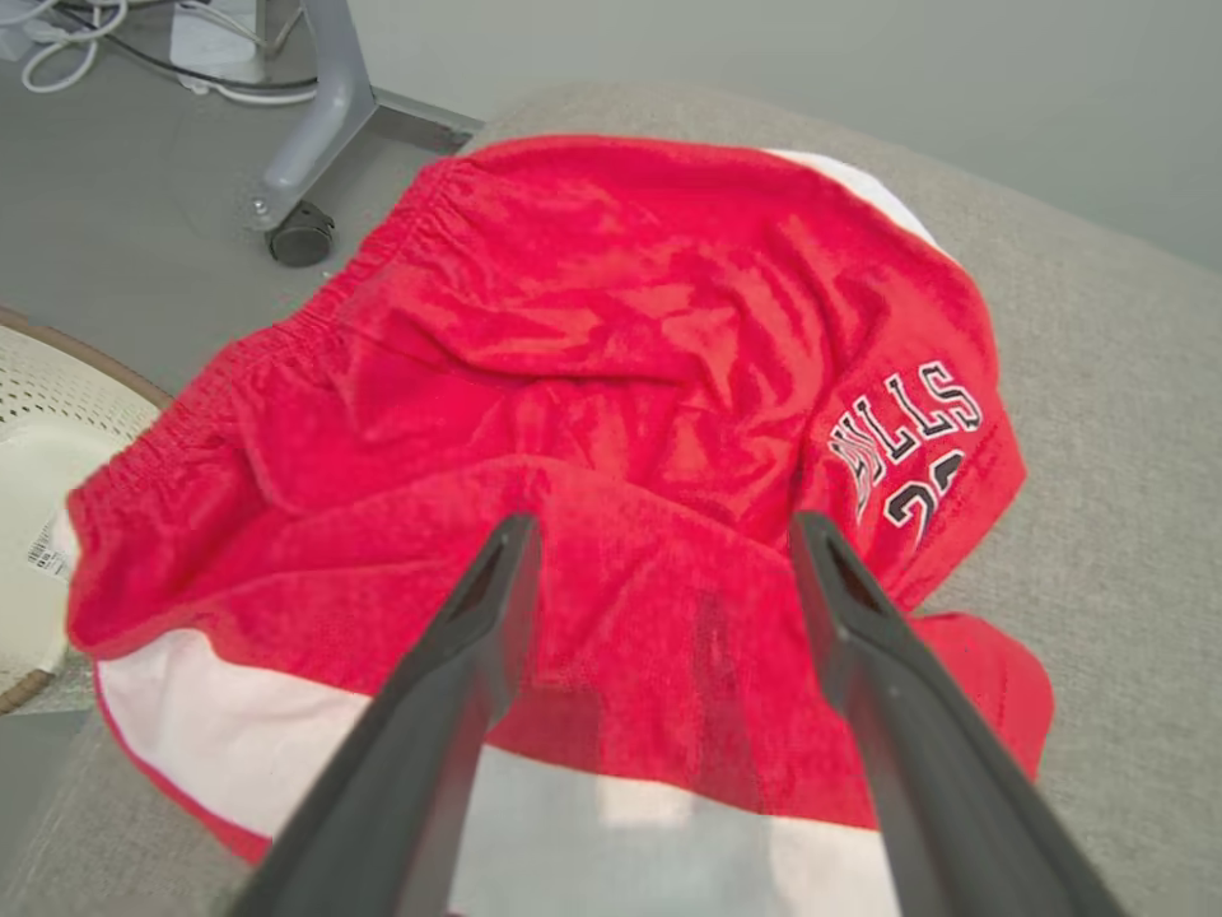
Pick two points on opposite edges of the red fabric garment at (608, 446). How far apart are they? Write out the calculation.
Actual size ≈ 23.4 cm
Edge pixels: (218, 356), (983, 534)
Apparent size = √((983 − 218)² + (534 − 356)²) = 785 px
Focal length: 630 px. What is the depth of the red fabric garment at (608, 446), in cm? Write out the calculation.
Distance = focal length × actual size / apparent size = 630 × 23.4 / 785 = 18.8 cm
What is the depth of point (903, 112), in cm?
49.8
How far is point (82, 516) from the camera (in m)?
0.163
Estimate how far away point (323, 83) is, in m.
0.610
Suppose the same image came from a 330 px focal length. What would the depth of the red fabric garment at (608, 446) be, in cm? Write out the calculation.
Distance = focal length × actual size / apparent size = 330 × 23.4 / 785 = 9.8 cm
